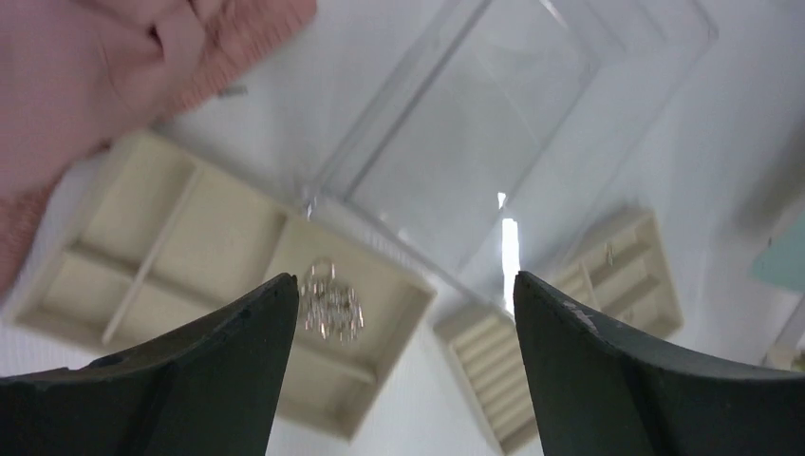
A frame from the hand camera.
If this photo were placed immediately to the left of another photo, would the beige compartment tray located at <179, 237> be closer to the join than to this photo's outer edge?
No.
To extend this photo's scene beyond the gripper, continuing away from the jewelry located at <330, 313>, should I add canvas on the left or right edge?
Right.
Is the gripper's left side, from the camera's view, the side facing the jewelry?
Yes.
